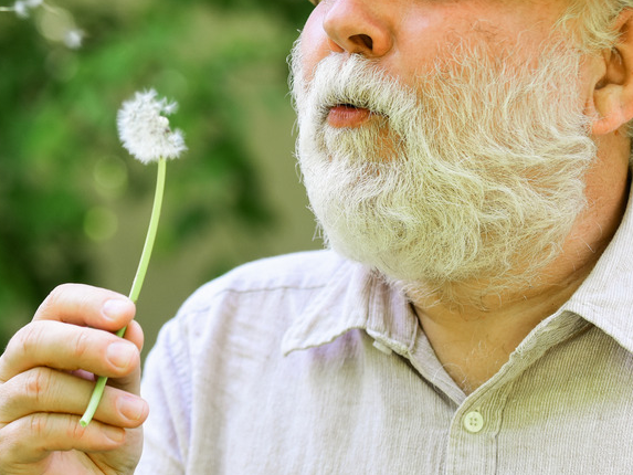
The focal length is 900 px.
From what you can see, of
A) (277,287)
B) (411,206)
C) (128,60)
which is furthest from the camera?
(128,60)

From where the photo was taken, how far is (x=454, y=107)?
1.29m

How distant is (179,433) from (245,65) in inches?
44.3

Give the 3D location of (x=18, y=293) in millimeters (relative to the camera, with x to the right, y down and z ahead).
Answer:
(-787, 147, 2362)

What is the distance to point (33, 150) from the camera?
2186mm

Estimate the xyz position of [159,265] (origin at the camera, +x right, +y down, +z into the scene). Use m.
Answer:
(-0.52, 0.09, 2.96)

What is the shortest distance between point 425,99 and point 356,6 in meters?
0.16

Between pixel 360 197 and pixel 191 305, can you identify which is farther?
pixel 191 305

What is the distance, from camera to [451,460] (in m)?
1.23

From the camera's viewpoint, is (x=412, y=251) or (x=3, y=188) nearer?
(x=412, y=251)

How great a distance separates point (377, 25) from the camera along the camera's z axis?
1.25 meters

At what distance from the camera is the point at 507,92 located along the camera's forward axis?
1303mm

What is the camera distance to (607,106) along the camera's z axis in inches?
53.6

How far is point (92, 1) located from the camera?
269 cm

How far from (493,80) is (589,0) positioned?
0.19 m

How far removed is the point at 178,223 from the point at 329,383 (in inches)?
40.5

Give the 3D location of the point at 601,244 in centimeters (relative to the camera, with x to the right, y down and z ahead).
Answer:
(43, 1, 138)

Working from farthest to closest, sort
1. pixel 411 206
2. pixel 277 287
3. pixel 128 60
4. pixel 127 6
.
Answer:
1. pixel 127 6
2. pixel 128 60
3. pixel 277 287
4. pixel 411 206

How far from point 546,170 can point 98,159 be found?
1440 mm

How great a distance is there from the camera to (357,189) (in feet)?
4.23

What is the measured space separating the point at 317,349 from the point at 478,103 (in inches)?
18.0

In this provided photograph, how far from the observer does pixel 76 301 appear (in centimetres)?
112

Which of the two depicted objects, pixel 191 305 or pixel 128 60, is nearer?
pixel 191 305
